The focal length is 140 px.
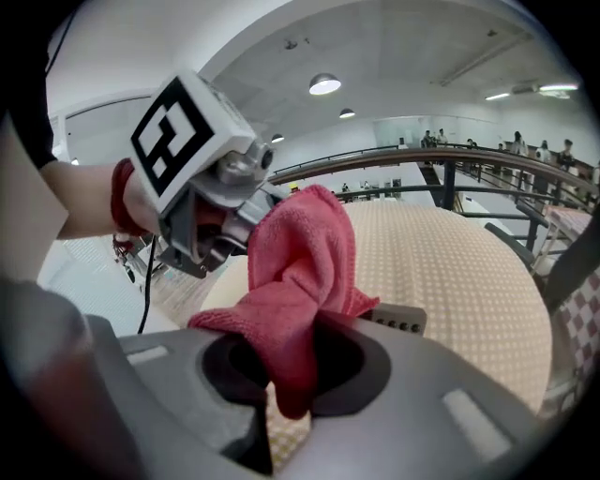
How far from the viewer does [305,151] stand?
687.0cm

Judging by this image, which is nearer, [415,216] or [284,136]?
[415,216]

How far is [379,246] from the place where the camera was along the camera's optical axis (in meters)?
0.394

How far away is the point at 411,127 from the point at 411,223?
7.850 meters

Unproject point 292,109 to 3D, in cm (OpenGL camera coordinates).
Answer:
(-32.8, 548.5, -482.5)

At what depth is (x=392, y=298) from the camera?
0.249m

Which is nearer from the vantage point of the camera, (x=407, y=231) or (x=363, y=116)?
(x=407, y=231)

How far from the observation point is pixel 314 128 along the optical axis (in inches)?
227.64

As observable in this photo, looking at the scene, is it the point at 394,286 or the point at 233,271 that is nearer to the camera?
the point at 394,286

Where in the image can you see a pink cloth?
(295, 273)

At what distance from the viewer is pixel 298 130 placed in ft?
19.538

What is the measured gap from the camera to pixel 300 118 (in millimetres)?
5309

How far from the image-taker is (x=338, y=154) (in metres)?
6.502

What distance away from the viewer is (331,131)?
226.32 inches

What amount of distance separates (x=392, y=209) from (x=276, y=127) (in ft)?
24.299

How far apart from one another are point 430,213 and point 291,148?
8039 millimetres

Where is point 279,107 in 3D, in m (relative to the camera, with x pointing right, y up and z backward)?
(-0.861, 5.385, -4.602)

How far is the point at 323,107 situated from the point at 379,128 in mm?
2719
